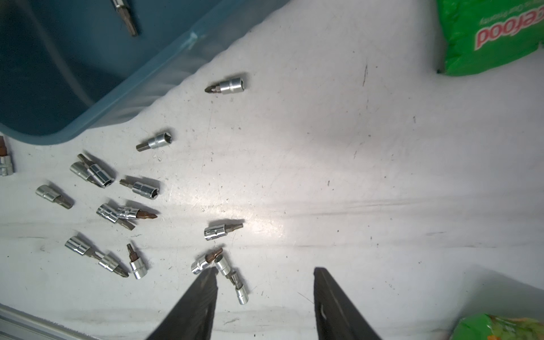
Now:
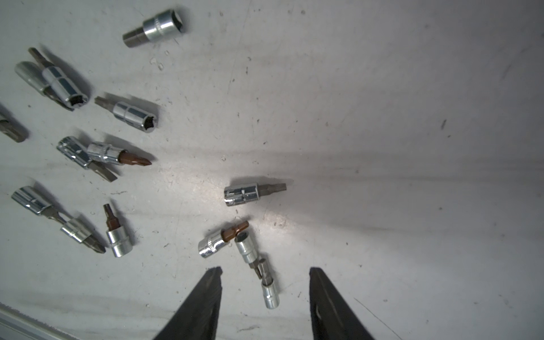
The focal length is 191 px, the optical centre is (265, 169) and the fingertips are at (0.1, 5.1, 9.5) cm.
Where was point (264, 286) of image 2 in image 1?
[236, 289]
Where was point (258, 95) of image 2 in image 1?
[220, 172]
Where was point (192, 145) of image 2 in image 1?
[182, 203]
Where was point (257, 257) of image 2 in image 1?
[230, 270]
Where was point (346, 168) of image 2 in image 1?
[278, 211]
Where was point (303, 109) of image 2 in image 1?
[247, 179]
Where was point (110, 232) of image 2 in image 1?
[132, 262]
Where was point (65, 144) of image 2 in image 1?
[102, 210]
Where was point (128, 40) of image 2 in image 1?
[139, 149]
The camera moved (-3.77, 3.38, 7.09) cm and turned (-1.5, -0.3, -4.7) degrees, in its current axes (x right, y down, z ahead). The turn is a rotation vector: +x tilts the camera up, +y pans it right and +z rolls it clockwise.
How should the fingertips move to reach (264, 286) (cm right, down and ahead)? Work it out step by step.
In image 1: (236, 289)
Lens distortion: small
Without the rotation = (236, 289) rotated by (1.5, 0.3, 4.7) degrees = (228, 279)
Shift in x = 228 - 264 = -36 px
Pixels from centre = 228 - 265 = -37 px
Depth = (focal length · move right - pixels from centre · move ahead) / shift = (191 · (-3.77) - (-37) · 7.09) / (-36) = (-720.07 - (-262.33)) / (-36) = -457.74 / (-36) = 12.7 cm
Right of the camera ≈ -0.1 cm
Down from the camera ≈ 7.3 cm
From the fingertips = (right, down, depth) - fingertips = (-0.1, 7.3, 12.7) - (0.1, 5.1, 9.5) = (-0.2, 2.2, 3.2) cm
If I closed now, would that point be between the fingertips? no
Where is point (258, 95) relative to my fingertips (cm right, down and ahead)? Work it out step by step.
In image 1: (220, 172)
Lens distortion: small
Without the rotation = (220, 172) rotated by (1.5, 0.3, 4.7) degrees = (221, 163)
Shift in y = 163 - 95 = 68 px
Pixels from centre = 163 - 169 = -6 px
Depth = (focal length · move down - pixels from centre · move ahead) / shift = (191 · 3.38 - (-6) · 7.09) / 68 = (645.58 - (-42.54)) / 68 = 688.12 / 68 = 10.1 cm
Right of the camera ≈ -0.4 cm
Down from the camera ≈ -3.7 cm
From the fingertips = (right, down, depth) - fingertips = (-0.4, -3.7, 10.1) - (0.1, 5.1, 9.5) = (-0.5, -8.8, 0.6) cm
If I closed now, would that point be between the fingertips? no
